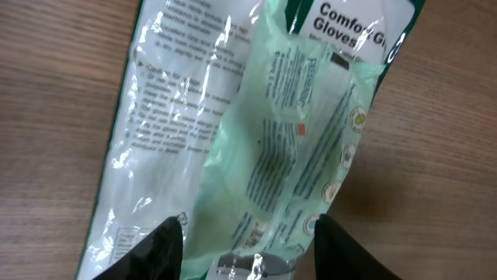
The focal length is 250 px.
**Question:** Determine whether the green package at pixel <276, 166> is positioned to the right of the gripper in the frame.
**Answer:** Yes.

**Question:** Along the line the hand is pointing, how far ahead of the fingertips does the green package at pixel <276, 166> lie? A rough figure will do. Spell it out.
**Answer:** Two centimetres.

